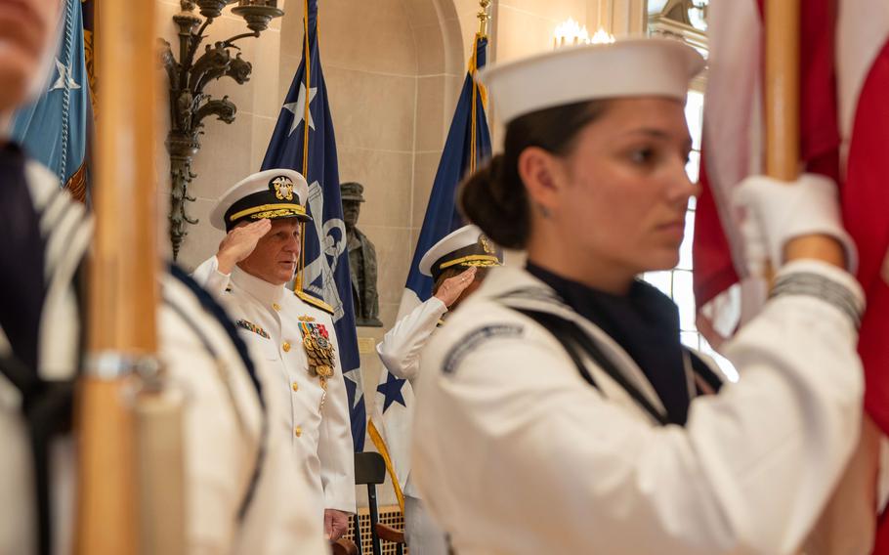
Q: Could you tell me the width of the white glove at [788, 217]?
1: 0.15 metres
2: 0.10 metres
A: 2: 0.10 metres
Q: Which is closer: the saluting naval officer at [287, 330], the white naval officer cap at [592, 75]?
1: the white naval officer cap
2: the saluting naval officer
A: 1: the white naval officer cap
Q: Report the depth value at the white glove at [788, 217].
1: 2.19 metres
2: 1.14 metres
A: 1: 2.19 metres
